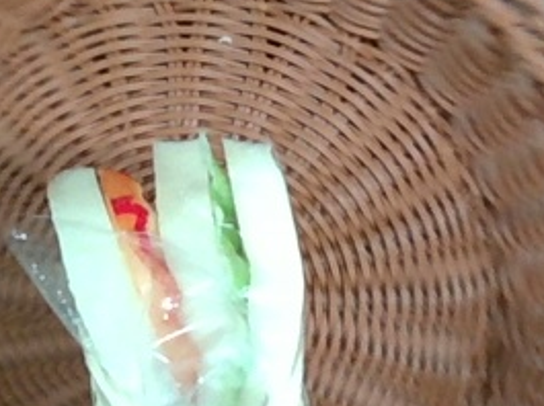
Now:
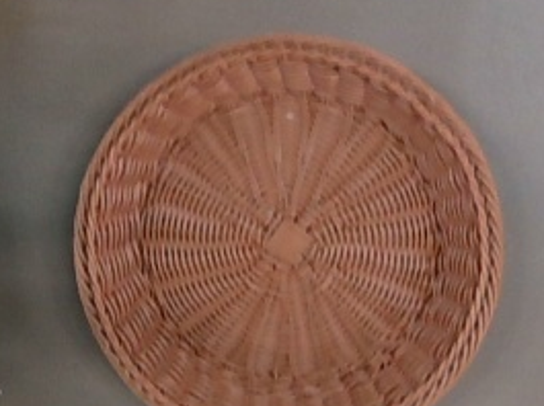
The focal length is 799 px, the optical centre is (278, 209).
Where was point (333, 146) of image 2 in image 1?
[308, 113]
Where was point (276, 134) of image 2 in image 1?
[193, 74]
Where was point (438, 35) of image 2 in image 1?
out of view
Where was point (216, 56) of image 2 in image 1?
out of view
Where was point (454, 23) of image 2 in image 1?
out of view
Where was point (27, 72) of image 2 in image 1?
out of view
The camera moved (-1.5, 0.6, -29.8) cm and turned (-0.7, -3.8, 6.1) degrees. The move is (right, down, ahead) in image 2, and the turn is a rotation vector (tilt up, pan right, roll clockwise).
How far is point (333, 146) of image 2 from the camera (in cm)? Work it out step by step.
Same point in image 1: (308, 113)
Lens distortion: small
With the camera's turn undone = (308, 113) rotated by (0.7, 3.8, -6.1) degrees = (350, 97)
Disparity in y = 97 - 146 = -49 px
Pixels from centre = 97 - 209 = -112 px
Depth = (focal length · move down - pixels from centre · move ahead) / disparity = (799 · 0.6 - (-112) · (-29.8)) / (-49) = (479.4 - 3337.6) / (-49) = -2858.2 / (-49) = 58.3 cm
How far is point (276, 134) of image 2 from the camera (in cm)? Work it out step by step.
Same point in image 1: (193, 74)
Lens distortion: small
With the camera's turn undone = (193, 74) rotated by (0.7, 3.8, -6.1) degrees = (232, 72)
Disparity in y = 72 - 134 = -62 px
Pixels from centre = 72 - 209 = -137 px
Depth = (focal length · move down - pixels from centre · move ahead) / disparity = (799 · 0.6 - (-137) · (-29.8)) / (-62) = (479.4 - 4082.6) / (-62) = -3603.2 / (-62) = 58.1 cm
